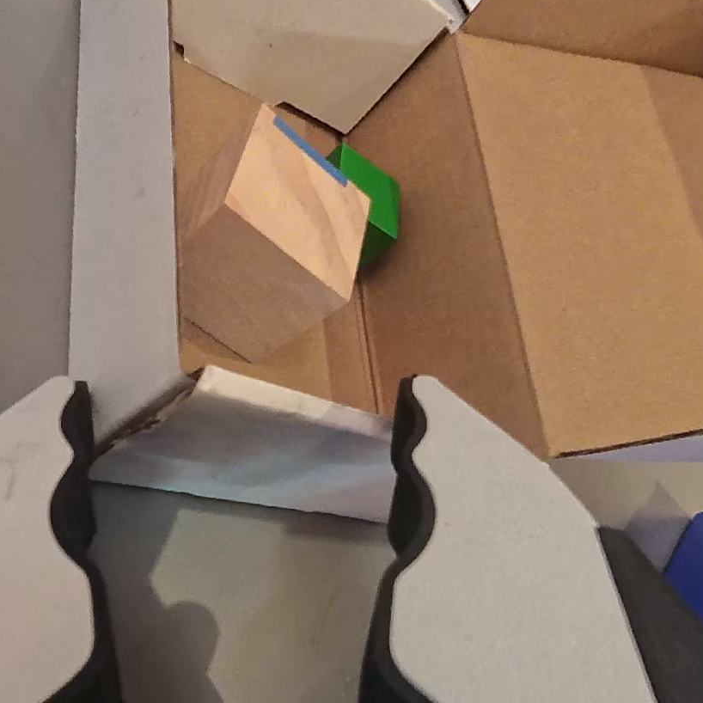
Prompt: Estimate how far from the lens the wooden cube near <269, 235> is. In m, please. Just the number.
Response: 0.158

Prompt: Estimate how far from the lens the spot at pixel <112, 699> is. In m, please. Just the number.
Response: 0.067

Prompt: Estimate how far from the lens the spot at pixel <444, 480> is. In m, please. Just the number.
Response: 0.099

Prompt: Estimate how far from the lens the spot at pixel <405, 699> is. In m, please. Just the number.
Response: 0.066

